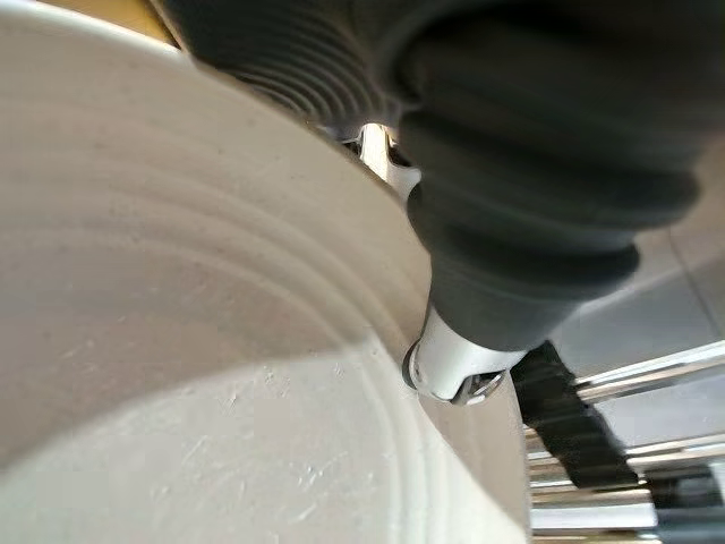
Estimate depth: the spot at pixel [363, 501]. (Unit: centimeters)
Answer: 12.2 centimeters
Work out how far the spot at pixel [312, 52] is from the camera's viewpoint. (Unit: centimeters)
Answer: 7.2 centimeters
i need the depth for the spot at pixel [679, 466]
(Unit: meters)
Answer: 0.114 meters
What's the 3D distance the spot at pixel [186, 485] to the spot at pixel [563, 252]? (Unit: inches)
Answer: 4.5 inches
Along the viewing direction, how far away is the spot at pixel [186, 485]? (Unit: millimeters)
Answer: 102 millimeters
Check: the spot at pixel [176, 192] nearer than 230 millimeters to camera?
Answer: yes
